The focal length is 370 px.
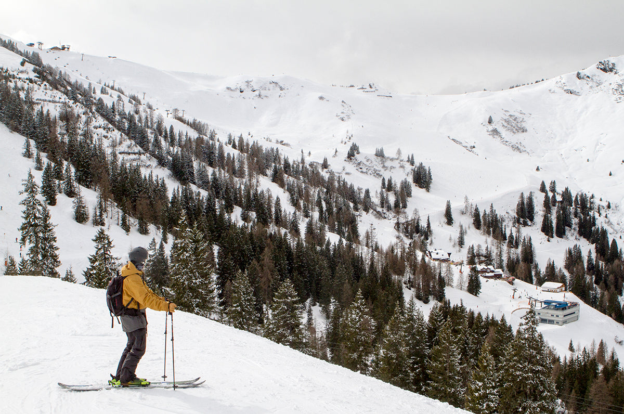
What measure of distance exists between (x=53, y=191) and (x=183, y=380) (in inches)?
3006

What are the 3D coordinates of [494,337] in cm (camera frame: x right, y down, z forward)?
(2253, 1610, 4512)

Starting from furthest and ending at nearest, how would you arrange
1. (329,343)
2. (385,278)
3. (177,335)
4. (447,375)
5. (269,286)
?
(385,278)
(269,286)
(329,343)
(447,375)
(177,335)

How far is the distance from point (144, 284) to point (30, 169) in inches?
3569

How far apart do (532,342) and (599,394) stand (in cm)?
4009

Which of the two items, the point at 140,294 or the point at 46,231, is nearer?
the point at 140,294

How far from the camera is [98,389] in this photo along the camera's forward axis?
7035 millimetres

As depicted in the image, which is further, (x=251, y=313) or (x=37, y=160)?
(x=37, y=160)

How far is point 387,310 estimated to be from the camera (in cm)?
5962

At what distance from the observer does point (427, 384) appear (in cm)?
3206

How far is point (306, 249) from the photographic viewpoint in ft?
246

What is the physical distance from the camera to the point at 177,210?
7844cm

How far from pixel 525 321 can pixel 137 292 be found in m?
23.3

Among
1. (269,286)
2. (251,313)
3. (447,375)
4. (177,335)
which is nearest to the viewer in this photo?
(177,335)

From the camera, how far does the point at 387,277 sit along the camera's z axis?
255 ft

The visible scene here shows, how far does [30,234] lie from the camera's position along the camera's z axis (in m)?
46.0

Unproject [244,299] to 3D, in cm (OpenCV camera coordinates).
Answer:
(-647, 891, 3506)

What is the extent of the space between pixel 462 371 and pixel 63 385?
35.4m

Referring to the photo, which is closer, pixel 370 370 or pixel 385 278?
pixel 370 370

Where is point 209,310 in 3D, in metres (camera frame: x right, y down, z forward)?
(-9.20, 9.29, 32.69)

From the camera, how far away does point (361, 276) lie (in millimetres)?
74938

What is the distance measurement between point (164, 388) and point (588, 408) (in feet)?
201

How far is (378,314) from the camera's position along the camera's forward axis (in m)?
55.1
